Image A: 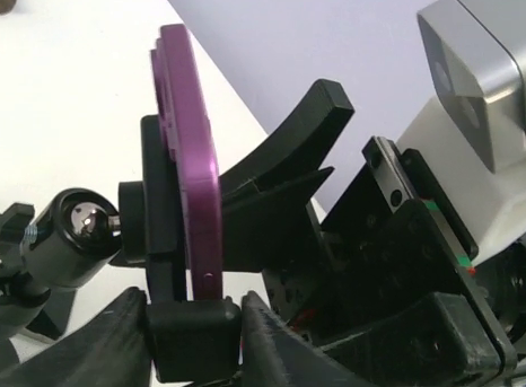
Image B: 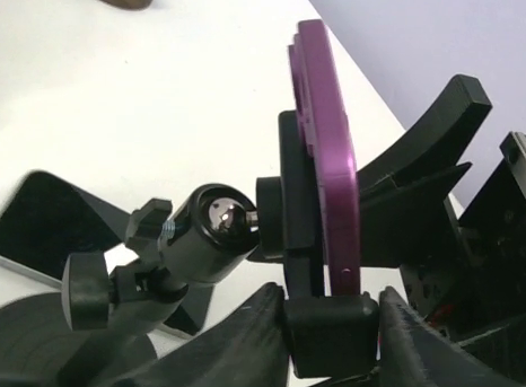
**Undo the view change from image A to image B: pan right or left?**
right

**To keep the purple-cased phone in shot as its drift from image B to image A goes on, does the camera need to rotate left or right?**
left

